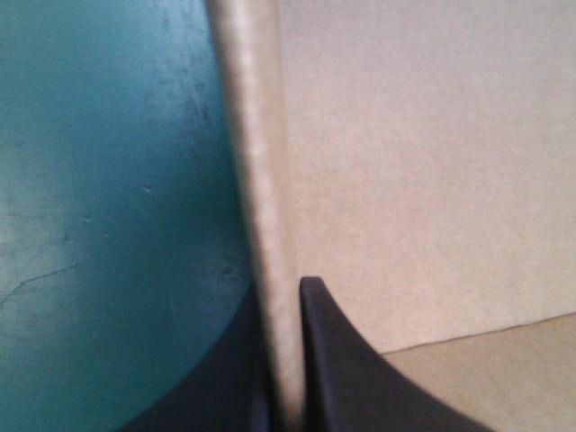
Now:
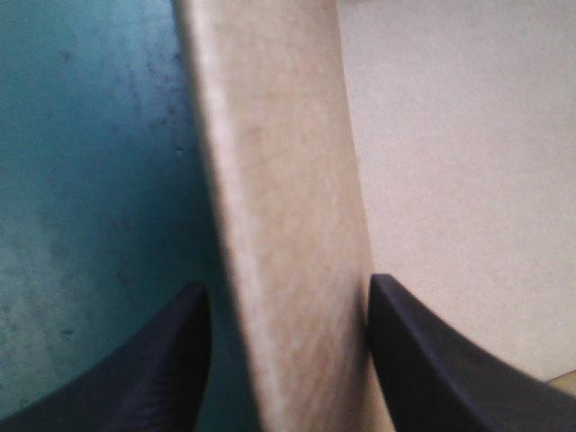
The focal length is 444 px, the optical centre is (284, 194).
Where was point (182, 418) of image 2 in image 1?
on the gripper
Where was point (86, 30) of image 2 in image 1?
out of view
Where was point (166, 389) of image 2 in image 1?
on the gripper
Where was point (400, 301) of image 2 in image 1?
on the gripper
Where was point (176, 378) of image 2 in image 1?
on the gripper
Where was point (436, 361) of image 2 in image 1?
on the gripper
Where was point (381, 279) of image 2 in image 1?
on the gripper
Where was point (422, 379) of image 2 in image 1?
on the gripper
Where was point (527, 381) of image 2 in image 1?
on the gripper
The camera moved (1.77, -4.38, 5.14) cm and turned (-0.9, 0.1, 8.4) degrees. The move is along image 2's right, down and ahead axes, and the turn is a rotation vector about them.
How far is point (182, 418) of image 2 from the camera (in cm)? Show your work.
Match in image 1: it moves with the camera, so can't triangulate
Depth by eye: about 9.2 cm
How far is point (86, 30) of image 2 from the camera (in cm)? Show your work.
Match in image 1: out of view, so can't triangulate
Depth by eye: about 15.6 cm
